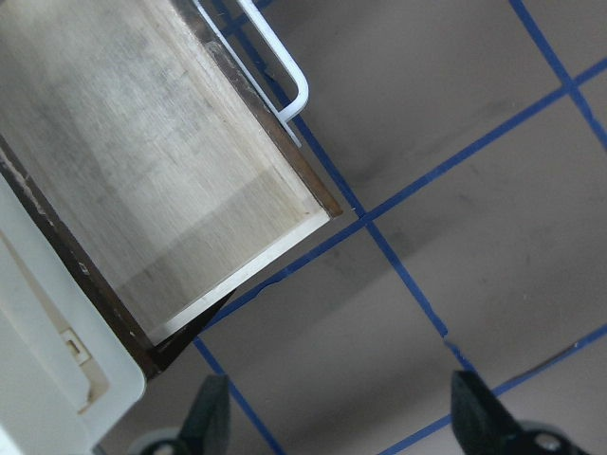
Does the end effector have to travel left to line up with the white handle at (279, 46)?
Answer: yes
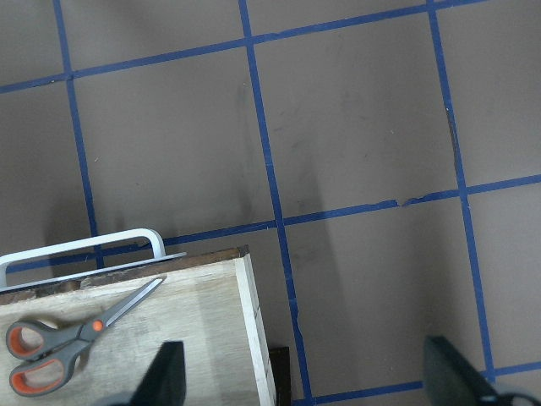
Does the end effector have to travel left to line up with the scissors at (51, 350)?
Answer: yes
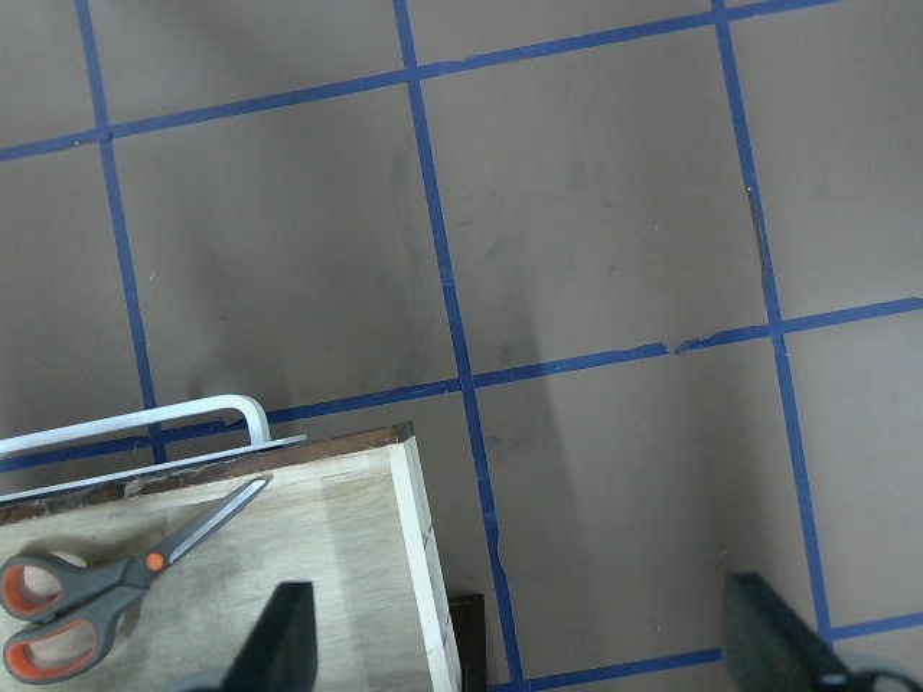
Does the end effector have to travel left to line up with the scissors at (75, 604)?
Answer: yes
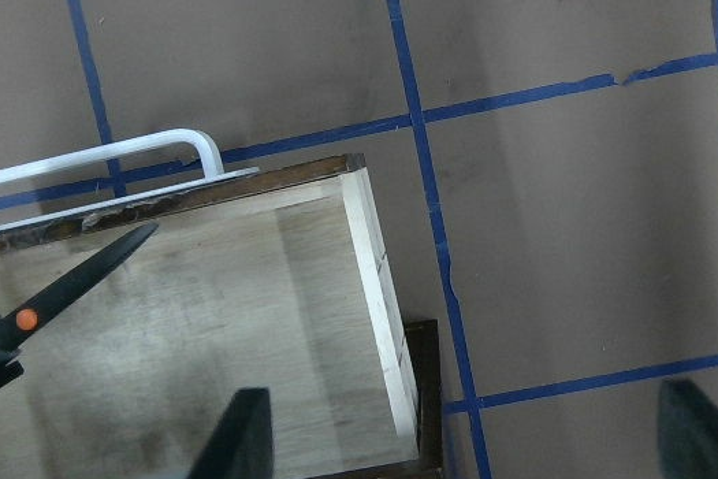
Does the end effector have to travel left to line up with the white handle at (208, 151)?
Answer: yes
